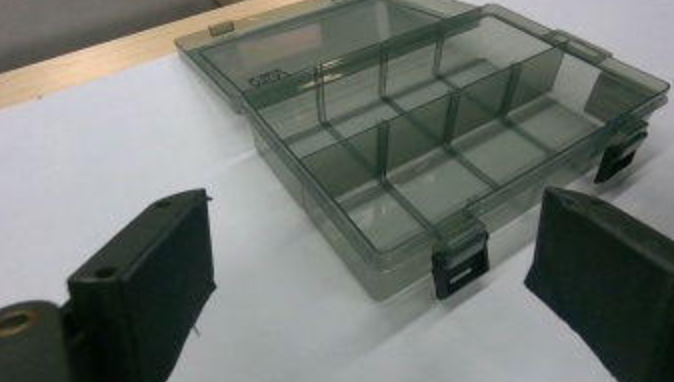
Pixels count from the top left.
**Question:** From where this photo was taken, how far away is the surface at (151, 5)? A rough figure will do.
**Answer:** Close to 193 cm.

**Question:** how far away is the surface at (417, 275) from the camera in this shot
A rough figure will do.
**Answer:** It's roughly 19 cm from the lens.

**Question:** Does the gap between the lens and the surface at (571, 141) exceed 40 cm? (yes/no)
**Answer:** no

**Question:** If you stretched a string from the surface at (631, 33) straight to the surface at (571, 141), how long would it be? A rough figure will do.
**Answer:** Looks like 17 cm.

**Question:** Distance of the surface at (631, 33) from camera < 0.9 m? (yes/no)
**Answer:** yes

